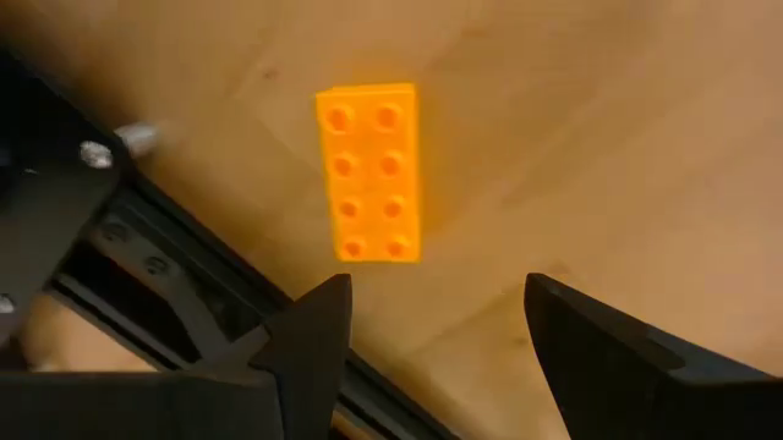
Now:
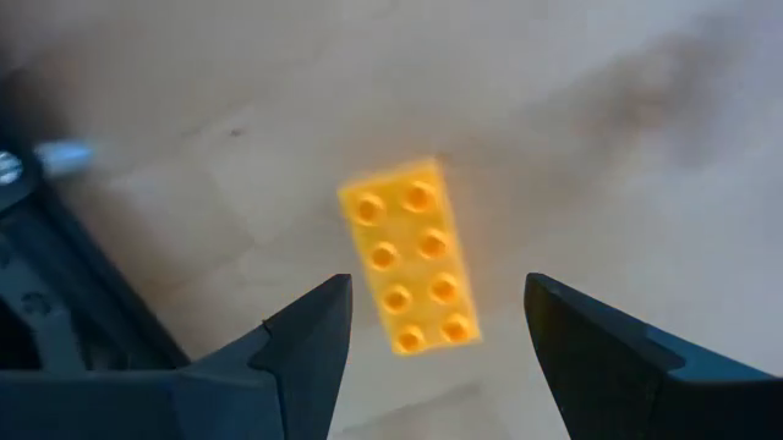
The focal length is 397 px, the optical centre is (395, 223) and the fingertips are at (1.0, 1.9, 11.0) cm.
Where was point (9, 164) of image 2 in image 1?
[99, 150]
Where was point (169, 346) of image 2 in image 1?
[271, 287]
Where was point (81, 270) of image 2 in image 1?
[181, 235]
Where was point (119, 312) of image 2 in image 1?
[220, 265]
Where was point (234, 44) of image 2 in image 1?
out of view
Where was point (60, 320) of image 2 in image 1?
[179, 277]
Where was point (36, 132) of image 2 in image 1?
[114, 119]
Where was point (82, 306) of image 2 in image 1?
[191, 262]
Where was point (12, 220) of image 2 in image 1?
[121, 200]
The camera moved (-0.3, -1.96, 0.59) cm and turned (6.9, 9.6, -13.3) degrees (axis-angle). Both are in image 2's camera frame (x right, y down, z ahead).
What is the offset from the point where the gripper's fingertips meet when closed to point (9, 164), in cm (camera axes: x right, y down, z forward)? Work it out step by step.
Match in image 1: (99, 150)
Lens distortion: small
With the camera's turn undone = (99, 150) rotated by (-6.9, -9.6, 13.3) degrees = (15, 109)
Shift in y = 109 - 164 = -55 px
Pixels from centre = 109 - 223 = -114 px
Depth = (focal length * move down - pixels from centre * move ahead) / shift = (397 * (-1.96) - (-114) * 0.59) / (-55) = (-778.12 - (-67.26)) / (-55) = -710.86 / (-55) = 12.9 cm
Right of the camera: about -12.7 cm
Down from the camera: about -2.0 cm
From the fingertips = (right, down, depth) - fingertips = (-12.7, -2.0, 12.9) - (1.0, 1.9, 11.0) = (-13.7, -3.9, 1.9) cm
Between the fingers? no
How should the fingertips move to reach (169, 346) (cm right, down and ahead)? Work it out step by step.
Match in image 1: (271, 287)
Lens distortion: small
With the camera's turn undone = (271, 287) rotated by (-6.9, -9.6, 13.3) degrees = (171, 302)
Shift in y = 302 - 346 = -44 px
Pixels from centre = 302 - 223 = 79 px
Depth = (focal length * move down - pixels from centre * move ahead) / shift = (397 * (-1.96) - 79 * 0.59) / (-44) = (-778.12 - 46.61) / (-44) = -824.73 / (-44) = 18.7 cm
Right of the camera = (x - centre x) * depth / focal length = (169 - 395) * 18.7 / 397 = -10.6 cm
Down from the camera = (y - centre y) * depth / focal length = (346 - 223) * 18.7 / 397 = 5.8 cm
From the fingertips = (right, down, depth) - fingertips = (-10.6, 5.8, 18.7) - (1.0, 1.9, 11.0) = (-11.6, 3.9, 7.7) cm
Between the fingers? no
